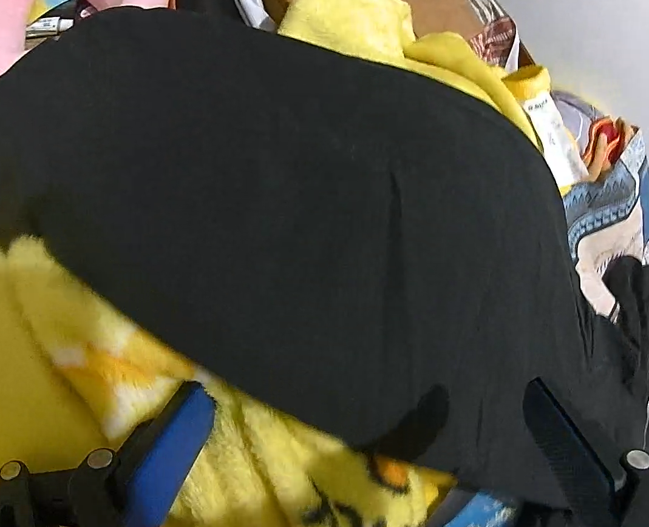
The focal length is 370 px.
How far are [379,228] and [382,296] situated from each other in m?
0.024

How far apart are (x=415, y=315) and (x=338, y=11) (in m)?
0.203

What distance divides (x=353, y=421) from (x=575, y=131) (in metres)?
0.513

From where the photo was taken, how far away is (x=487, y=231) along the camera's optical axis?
0.504 ft

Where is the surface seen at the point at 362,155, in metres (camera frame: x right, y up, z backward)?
(0.014, 0.041, -0.136)

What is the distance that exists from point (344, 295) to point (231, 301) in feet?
0.121

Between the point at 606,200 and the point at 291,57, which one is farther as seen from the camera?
the point at 606,200

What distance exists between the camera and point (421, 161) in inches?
5.69

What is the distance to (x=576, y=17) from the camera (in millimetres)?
900

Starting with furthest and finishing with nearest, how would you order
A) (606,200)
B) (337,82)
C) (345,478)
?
1. (606,200)
2. (337,82)
3. (345,478)

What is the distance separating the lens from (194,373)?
0.336 feet

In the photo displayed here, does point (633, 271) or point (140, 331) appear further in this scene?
point (633, 271)

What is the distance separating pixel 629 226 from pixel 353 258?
56.9cm

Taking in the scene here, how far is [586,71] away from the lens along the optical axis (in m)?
0.991

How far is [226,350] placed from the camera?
0.345 ft

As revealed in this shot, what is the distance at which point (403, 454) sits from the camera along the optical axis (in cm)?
11.8

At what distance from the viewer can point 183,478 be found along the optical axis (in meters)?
0.082

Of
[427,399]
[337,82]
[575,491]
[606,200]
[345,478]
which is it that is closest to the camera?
[575,491]

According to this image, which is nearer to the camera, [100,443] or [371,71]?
[100,443]

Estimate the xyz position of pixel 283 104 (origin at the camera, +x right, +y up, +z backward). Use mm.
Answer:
(-17, 62, -136)

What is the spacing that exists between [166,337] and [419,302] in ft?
0.288

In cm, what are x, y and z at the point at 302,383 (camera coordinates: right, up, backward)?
(-0.7, -3.7, -11.0)

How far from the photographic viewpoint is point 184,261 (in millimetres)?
107
